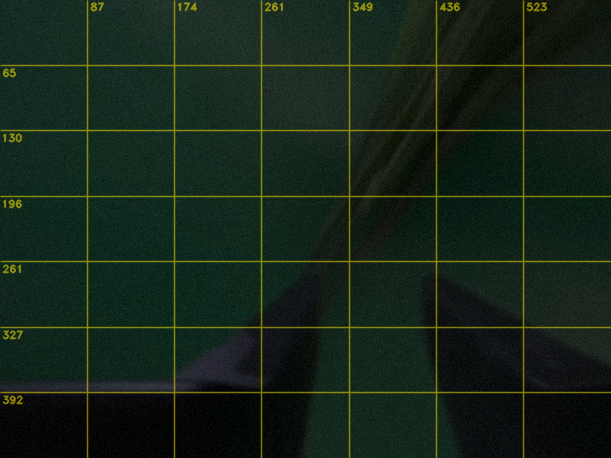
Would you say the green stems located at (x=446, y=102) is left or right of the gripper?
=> right
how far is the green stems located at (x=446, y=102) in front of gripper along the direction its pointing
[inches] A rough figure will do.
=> 2
